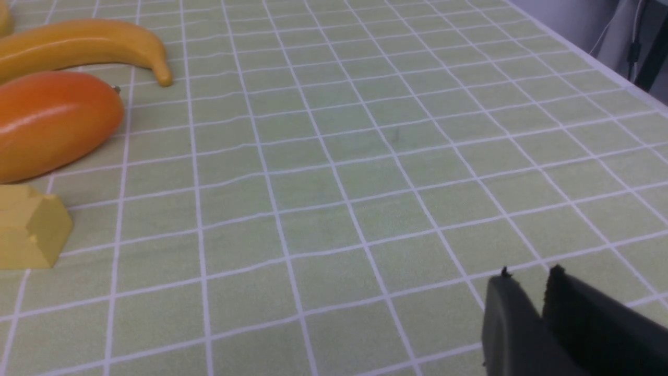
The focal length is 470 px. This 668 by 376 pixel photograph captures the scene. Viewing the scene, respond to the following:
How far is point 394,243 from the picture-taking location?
291 millimetres

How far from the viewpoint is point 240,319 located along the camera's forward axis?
252 mm

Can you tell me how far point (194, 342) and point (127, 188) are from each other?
138 mm

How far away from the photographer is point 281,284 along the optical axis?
26.8 centimetres

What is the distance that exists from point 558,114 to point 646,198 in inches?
4.13

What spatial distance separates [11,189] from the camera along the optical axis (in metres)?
0.273

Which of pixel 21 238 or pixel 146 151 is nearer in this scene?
pixel 21 238

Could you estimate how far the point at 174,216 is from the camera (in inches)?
12.10

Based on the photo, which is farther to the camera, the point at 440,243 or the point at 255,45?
the point at 255,45

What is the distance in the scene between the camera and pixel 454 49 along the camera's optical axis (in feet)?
1.584

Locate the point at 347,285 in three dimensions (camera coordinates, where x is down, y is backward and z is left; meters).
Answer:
(0.051, -0.268, -0.002)

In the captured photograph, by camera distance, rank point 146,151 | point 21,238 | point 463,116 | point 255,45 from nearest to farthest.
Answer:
point 21,238, point 146,151, point 463,116, point 255,45

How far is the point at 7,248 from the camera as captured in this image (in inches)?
10.37

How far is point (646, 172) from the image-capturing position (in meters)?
0.343

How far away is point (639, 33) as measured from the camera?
0.737 metres

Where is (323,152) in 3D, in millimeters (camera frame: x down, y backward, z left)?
(-33, -358, 16)

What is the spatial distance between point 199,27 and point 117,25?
0.307 feet

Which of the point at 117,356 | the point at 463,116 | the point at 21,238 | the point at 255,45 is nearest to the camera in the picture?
the point at 117,356

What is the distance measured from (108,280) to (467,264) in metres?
0.206

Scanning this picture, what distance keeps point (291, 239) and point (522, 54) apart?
1.069 feet

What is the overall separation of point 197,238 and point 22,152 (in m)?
0.132

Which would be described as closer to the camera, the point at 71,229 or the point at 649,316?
the point at 649,316

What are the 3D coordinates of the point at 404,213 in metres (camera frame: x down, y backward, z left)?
(0.011, -0.310, -0.039)
